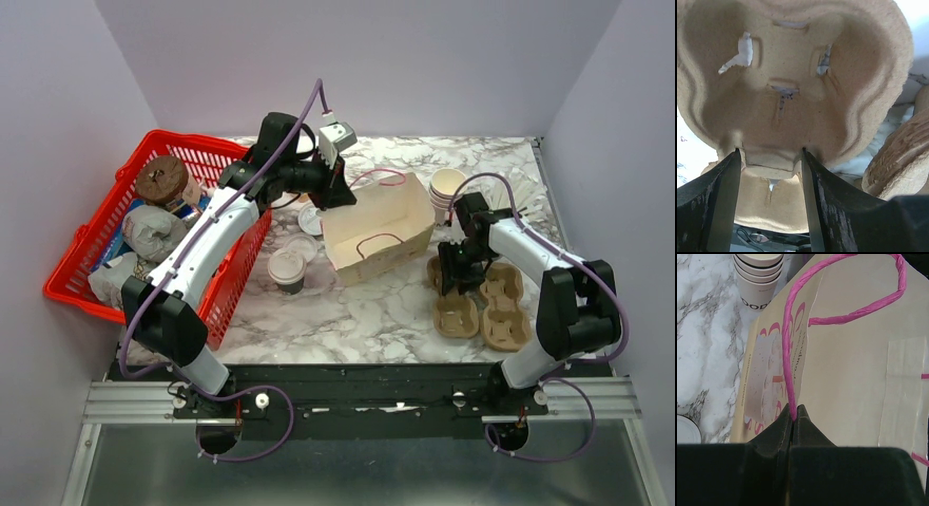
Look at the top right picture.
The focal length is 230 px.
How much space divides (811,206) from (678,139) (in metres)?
0.154

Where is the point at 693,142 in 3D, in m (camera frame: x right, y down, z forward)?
(-0.102, 0.015, 0.204)

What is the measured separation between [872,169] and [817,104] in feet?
0.168

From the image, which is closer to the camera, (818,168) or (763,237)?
(818,168)

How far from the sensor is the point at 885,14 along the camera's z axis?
0.261 feet

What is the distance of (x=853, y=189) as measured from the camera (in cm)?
8.8

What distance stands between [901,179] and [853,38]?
69mm

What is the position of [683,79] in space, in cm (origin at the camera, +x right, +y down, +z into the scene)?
(-5.3, -2.1, 9.8)

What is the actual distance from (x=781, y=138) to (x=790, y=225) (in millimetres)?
94

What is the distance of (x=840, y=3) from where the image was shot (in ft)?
0.254

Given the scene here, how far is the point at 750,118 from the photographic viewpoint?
14.4 centimetres

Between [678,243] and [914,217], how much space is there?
0.187 ft

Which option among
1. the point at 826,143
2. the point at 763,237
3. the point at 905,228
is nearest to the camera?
the point at 905,228

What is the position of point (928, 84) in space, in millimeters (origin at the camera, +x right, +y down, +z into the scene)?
(75, -25, 145)

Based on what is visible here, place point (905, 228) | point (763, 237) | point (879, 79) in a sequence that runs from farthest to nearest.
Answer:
point (763, 237)
point (879, 79)
point (905, 228)

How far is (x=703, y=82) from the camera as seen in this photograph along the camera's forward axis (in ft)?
0.347

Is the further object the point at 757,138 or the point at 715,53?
the point at 757,138

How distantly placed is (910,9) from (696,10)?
10.0 cm

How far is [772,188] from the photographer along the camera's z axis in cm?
21.0

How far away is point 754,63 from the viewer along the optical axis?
0.138m

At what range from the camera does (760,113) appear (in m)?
0.146

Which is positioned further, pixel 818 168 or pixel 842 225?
pixel 818 168

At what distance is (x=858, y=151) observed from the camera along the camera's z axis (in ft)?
0.424
